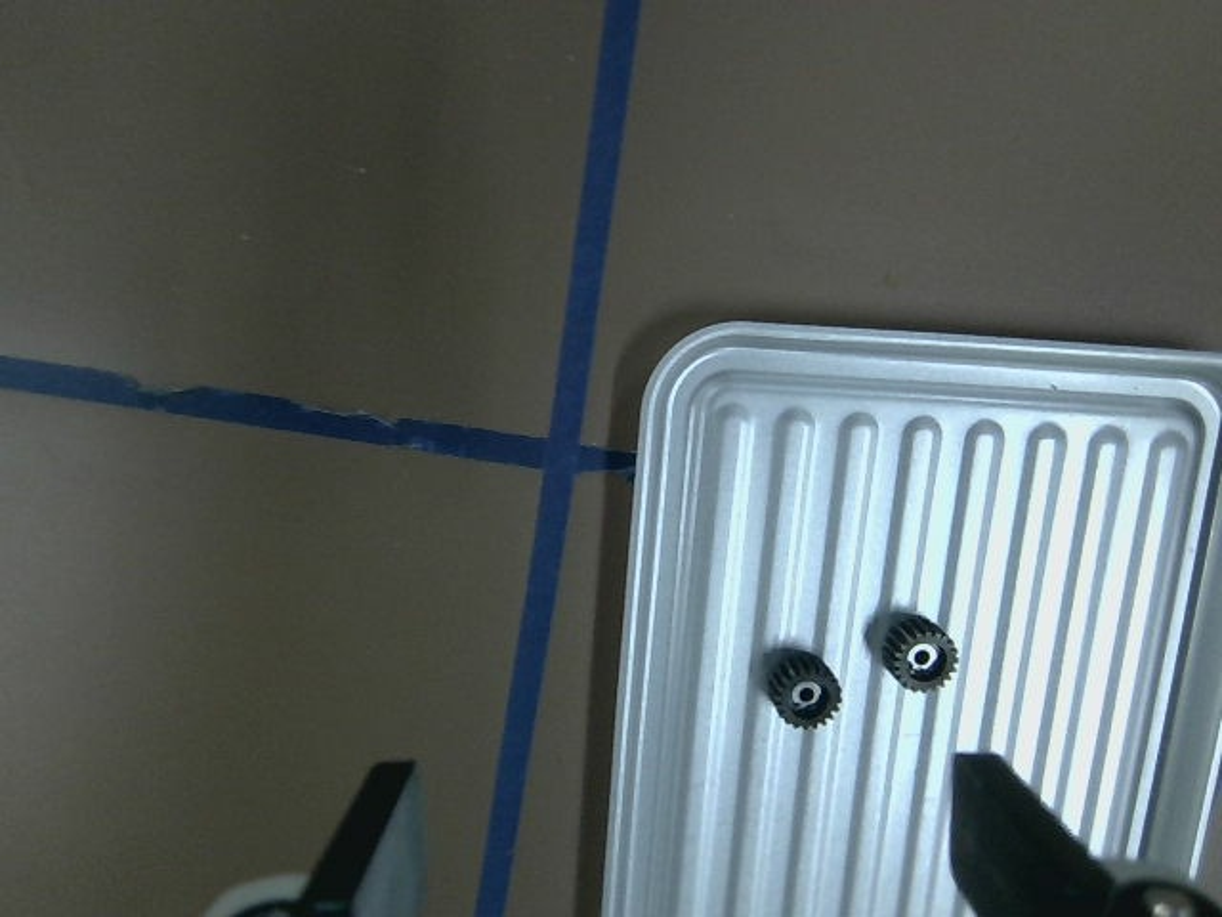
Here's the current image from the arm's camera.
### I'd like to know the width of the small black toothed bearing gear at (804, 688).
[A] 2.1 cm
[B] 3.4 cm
A

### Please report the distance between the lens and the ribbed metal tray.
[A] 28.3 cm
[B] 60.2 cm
A

